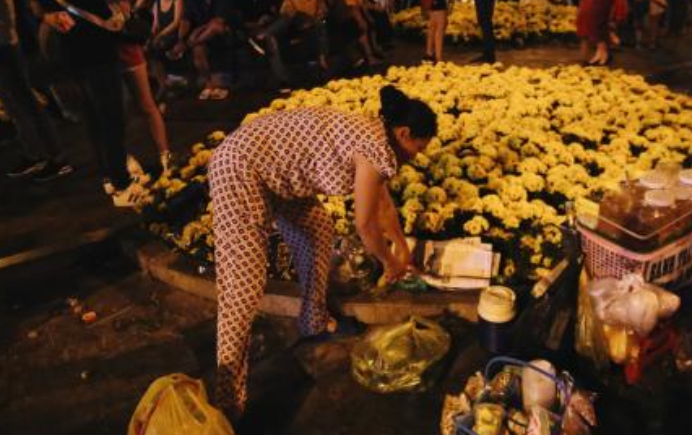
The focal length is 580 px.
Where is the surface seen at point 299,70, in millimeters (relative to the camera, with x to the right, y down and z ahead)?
(-751, -2498, 9943)

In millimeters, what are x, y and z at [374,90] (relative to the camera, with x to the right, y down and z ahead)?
(367, -1576, 7113)

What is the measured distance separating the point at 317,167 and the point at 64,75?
8846 millimetres

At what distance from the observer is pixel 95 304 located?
4.61 metres

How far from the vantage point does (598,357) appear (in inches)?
110

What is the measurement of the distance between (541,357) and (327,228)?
1414 millimetres

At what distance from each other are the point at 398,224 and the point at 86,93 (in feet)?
11.2

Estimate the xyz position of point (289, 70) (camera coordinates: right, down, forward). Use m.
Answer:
(-0.91, -2.48, 9.89)

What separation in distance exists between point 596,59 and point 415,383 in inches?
310

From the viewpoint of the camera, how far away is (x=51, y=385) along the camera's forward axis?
3832 millimetres

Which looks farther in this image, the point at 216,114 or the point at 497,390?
the point at 216,114

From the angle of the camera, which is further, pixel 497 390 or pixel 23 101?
pixel 23 101

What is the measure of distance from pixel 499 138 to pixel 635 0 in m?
7.99

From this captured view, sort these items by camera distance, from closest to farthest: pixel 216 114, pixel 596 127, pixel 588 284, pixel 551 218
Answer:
pixel 588 284
pixel 551 218
pixel 596 127
pixel 216 114

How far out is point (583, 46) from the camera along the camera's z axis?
9282 mm

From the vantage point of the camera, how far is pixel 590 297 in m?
2.67

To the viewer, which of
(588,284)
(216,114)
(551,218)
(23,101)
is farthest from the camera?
(216,114)

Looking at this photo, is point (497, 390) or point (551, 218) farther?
point (551, 218)

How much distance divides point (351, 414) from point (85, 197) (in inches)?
172

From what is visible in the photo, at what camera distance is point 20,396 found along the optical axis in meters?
3.78

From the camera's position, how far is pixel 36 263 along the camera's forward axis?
528cm

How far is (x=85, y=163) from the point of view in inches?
290

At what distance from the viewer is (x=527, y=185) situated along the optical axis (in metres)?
4.45
